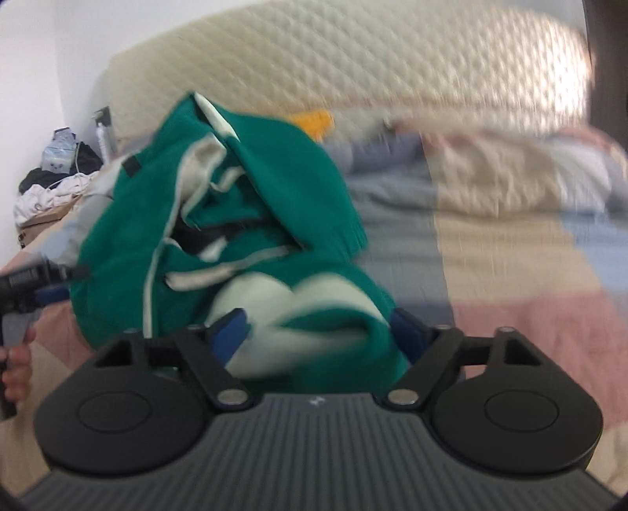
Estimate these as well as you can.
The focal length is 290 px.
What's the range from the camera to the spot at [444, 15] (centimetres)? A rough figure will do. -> Approx. 61 cm.
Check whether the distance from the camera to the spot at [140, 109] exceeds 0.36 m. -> Yep.
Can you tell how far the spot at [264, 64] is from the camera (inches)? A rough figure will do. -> Approx. 29 in.
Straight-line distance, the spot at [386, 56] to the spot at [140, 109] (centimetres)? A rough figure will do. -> Approx. 87 cm.
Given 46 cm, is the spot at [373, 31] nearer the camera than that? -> Nope.
